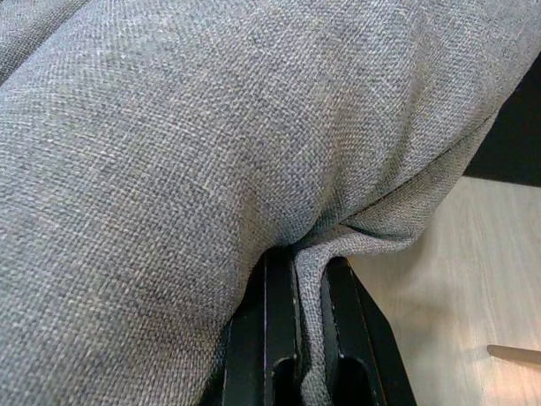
Depth reading at the point at (113, 62) in metres?
It's roughly 0.062 m from the lens.
Is the point at (446, 135) located more distant from the camera compared to the point at (466, 304)?
No
At what distance from the camera does the point at (354, 380) appear in metres?
Looks like 0.065 m.
Depth difference? the point at (453, 36) vs. the point at (231, 292). (in metres)
Roughly 0.021 m.
